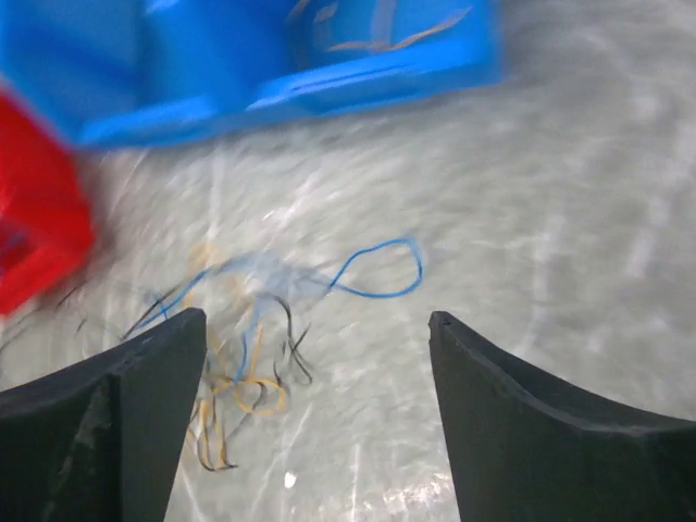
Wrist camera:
How far off is pixel (209, 426) from pixel (156, 141)? (in millimetres) A rough figure will do. Leave out the unit.
212
Is pixel (521, 186) less than 520 mm out from the lens? (yes/no)
Yes.
Work out how far pixel (209, 426) is from the camera's viewpoint. (in millimetres) A rough figure will do. Leave out the unit.
346
which one closer to camera, pixel (514, 26) or pixel (156, 141)?
pixel (514, 26)
I want to know how far pixel (436, 22) is from pixel (514, 26). (in millimetres) A rough figure will do. Leave out the unit.
45
What's the depth of pixel (496, 323) in this frame? (in millimetres) A rough figure will do. Leave out the unit.
270
